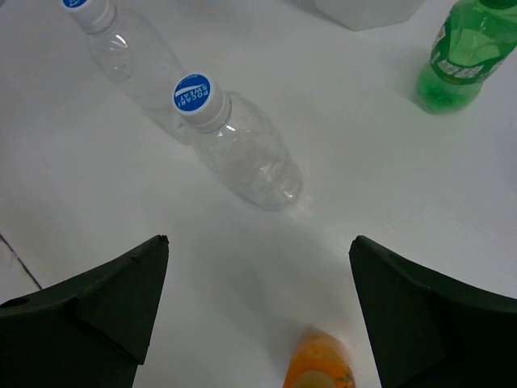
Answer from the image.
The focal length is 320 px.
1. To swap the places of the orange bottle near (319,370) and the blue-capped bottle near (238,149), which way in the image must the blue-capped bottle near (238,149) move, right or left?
right
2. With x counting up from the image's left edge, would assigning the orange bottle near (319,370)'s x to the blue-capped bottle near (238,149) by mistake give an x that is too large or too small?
too large
